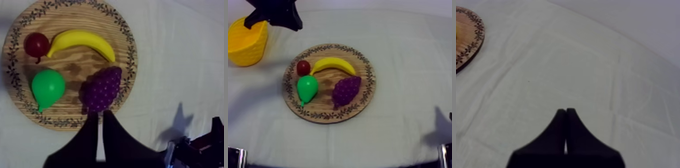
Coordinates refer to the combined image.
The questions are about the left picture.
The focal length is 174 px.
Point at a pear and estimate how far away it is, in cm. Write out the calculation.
Location: (48, 87)
Edge pixels: (43, 70), (54, 103)
Span in the image = sqrt((54 - 43)**2 + (103 - 70)**2) = 35 px
Actual span ~ 7.4 cm
Distance = focal length * actual span / span in the image = 174 * 7.4 / 35 = 36.8 cm
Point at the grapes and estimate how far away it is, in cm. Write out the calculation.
Location: (102, 89)
Edge pixels: (94, 73), (111, 103)
Span in the image = sqrt((111 - 94)**2 + (103 - 73)**2) = 34 px
Actual span ~ 8.4 cm
Distance = focal length * actual span / span in the image = 174 * 8.4 / 34 = 43.0 cm
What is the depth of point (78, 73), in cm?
42.1
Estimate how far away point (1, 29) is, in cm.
33.4
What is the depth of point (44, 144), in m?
0.404
